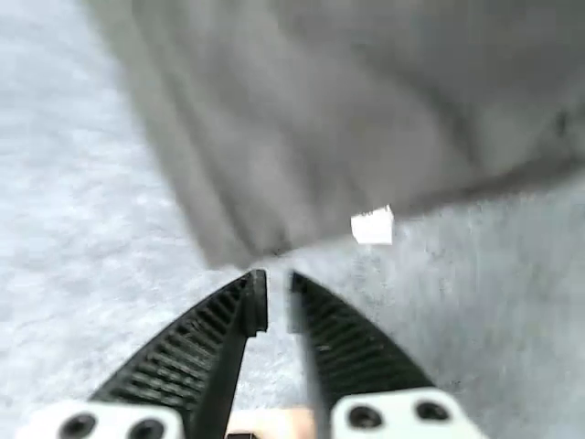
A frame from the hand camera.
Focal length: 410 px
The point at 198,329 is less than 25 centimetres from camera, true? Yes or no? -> Yes
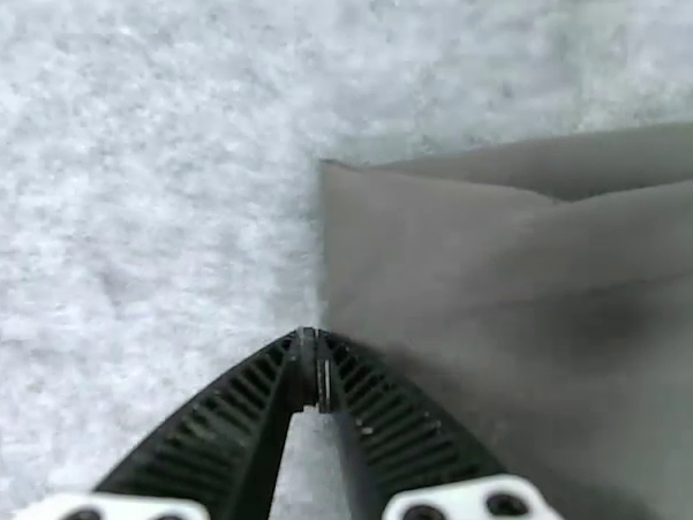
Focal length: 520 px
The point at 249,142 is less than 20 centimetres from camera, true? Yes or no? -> Yes
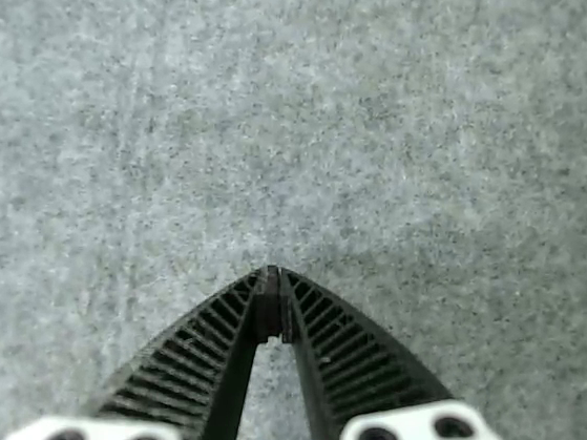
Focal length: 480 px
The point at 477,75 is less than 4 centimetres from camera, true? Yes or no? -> No
